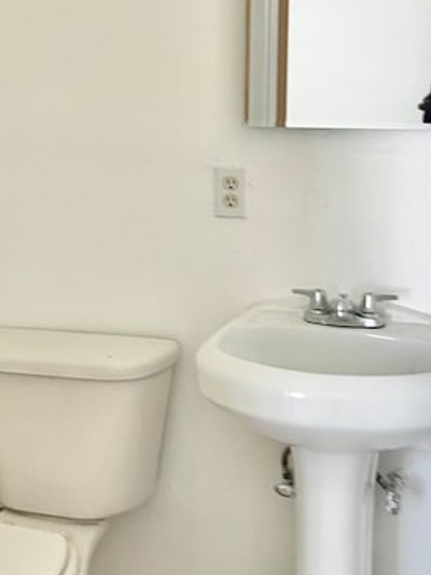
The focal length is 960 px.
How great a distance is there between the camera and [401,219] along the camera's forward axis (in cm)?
191

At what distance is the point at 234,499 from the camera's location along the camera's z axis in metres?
2.14

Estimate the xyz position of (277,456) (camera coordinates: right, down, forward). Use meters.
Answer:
(0.13, 0.35, 2.09)

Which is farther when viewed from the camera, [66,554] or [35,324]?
[35,324]

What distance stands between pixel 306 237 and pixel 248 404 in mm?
451

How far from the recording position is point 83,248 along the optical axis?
2.09m

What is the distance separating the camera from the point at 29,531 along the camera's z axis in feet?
6.18

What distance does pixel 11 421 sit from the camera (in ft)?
6.60

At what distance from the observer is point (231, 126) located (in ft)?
6.42

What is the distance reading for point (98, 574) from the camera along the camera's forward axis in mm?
2270

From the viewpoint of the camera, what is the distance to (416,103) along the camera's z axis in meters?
1.83

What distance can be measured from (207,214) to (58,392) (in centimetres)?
48

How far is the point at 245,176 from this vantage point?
77.5 inches

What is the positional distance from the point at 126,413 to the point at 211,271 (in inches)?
13.5

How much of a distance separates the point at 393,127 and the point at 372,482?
678mm

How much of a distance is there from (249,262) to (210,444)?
414 millimetres

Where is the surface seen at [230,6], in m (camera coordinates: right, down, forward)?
(0.03, -0.57, 1.91)

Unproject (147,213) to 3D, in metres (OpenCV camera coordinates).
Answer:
(-0.15, -0.16, 2.04)

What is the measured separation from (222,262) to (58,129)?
1.50ft
